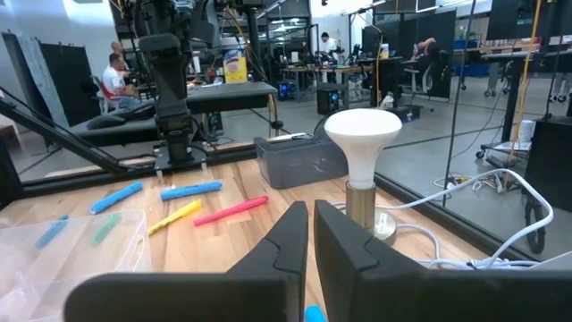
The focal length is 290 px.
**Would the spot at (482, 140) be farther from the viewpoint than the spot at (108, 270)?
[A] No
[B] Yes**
B

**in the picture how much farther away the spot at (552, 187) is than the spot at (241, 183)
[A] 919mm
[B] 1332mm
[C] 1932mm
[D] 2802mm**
B

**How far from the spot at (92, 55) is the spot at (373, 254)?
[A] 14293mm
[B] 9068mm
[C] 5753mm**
C

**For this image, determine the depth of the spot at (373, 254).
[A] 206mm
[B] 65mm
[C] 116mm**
B

